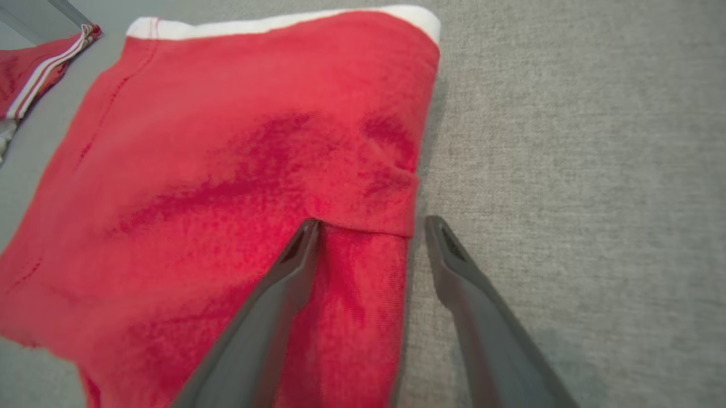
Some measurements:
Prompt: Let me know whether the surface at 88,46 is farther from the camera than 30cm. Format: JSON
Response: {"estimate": true}

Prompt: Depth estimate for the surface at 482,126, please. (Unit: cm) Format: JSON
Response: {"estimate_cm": 10.8}

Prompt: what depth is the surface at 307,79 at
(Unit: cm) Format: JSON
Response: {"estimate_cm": 9.0}

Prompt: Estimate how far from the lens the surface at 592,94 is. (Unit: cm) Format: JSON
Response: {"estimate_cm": 9.9}

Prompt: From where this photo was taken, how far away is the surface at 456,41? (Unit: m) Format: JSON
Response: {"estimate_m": 0.130}

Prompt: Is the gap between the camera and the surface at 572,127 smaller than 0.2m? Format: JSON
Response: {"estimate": true}

